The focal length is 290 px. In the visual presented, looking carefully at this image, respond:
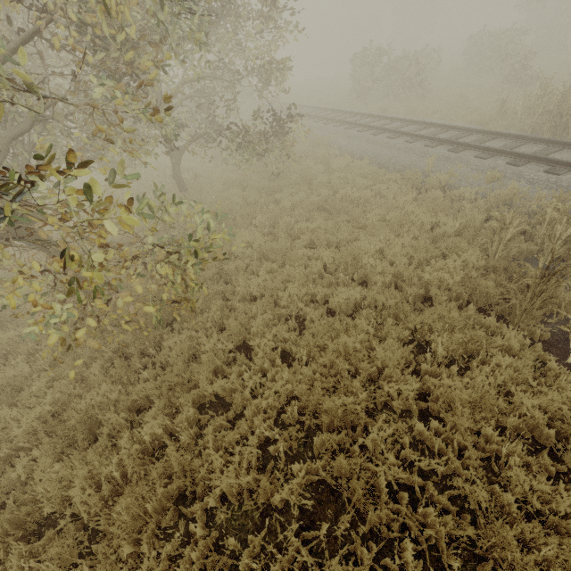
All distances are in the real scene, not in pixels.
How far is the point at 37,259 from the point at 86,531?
25.8ft

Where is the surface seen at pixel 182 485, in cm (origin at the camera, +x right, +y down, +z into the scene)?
(-131, 255, 363)

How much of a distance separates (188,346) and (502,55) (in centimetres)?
2879

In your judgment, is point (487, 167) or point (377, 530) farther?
point (487, 167)

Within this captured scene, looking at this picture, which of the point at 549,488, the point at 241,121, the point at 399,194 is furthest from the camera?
the point at 241,121

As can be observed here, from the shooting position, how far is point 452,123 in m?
13.1

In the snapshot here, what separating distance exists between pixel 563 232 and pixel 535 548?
5.52 metres

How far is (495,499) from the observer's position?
3.30 metres

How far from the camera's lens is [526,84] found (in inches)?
668

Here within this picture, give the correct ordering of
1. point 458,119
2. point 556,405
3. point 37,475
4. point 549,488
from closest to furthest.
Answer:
point 549,488 → point 556,405 → point 37,475 → point 458,119

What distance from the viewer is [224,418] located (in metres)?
4.41

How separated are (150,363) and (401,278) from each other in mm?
5368

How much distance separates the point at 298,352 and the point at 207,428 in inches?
69.6

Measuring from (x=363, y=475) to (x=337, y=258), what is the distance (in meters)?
4.48

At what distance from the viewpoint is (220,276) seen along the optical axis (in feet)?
24.2

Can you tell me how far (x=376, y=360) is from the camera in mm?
4637

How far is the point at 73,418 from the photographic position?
4.19 m

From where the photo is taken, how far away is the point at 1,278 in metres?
4.36

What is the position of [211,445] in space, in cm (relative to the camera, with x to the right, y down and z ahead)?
(-100, 217, 387)

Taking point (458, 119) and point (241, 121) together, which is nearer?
point (241, 121)

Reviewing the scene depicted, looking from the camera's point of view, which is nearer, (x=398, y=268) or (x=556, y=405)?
(x=556, y=405)

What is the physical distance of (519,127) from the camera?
11.3 m

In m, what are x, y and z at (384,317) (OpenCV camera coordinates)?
(1.77, 0.56, 5.07)
